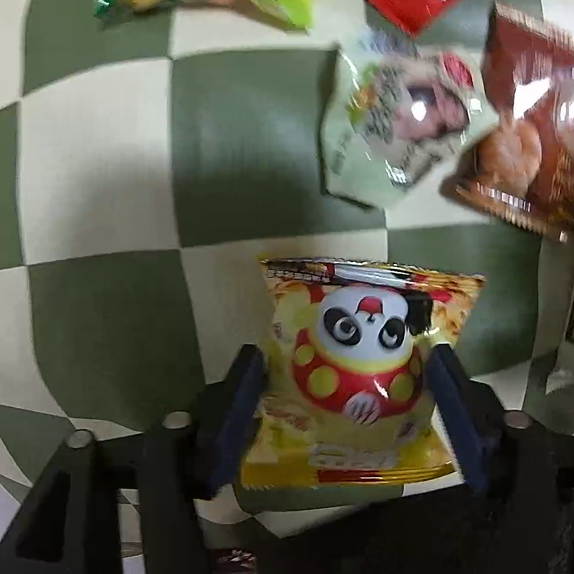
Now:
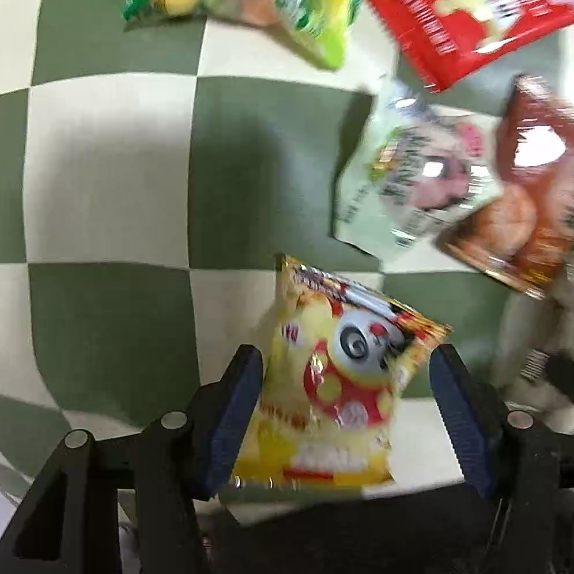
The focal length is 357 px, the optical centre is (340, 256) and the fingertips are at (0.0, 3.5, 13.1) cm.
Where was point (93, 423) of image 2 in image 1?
[99, 426]
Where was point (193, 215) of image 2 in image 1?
[179, 192]
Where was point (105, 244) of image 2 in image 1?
[97, 236]
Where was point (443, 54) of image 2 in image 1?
out of view
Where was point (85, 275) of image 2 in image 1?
[80, 271]
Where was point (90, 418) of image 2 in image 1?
[96, 423]
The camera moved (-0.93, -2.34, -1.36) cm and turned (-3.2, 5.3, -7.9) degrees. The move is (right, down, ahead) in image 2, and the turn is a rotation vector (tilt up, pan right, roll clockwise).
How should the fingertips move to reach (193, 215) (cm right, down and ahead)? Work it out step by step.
In image 1: (179, 192)
Lens distortion: large, but it mostly cancels out here
Without the rotation = (179, 192) rotated by (3.2, -5.3, 7.9) degrees = (148, 142)
Parallax in y = 142 - 215 = -73 px
Pixels from centre = 142 - 256 = -114 px
Depth = (focal length * move down - pixels from centre * move ahead) / parallax = (357 * (-2.34) - (-114) * (-1.36)) / (-73) = (-835.38 - 155.04) / (-73) = -990.42 / (-73) = 13.6 cm
Right of the camera ≈ -5.9 cm
Down from the camera ≈ -1.7 cm
Offset = (right, down, depth) - fingertips = (-5.9, -1.7, 13.6) - (0.0, 3.5, 13.1) = (-5.9, -5.2, 0.5) cm
If I closed now, would that point be between the fingertips? no
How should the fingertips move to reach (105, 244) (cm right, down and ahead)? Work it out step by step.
In image 1: (97, 236)
Lens distortion: too large to triangulate
Depth ≈ 12.4 cm
Right of the camera ≈ -9.7 cm
Down from the camera ≈ -0.5 cm
Offset = (right, down, depth) - fingertips = (-9.7, -0.5, 12.4) - (0.0, 3.5, 13.1) = (-9.7, -4.0, -0.7) cm
If I closed now, would that point be between the fingertips? no
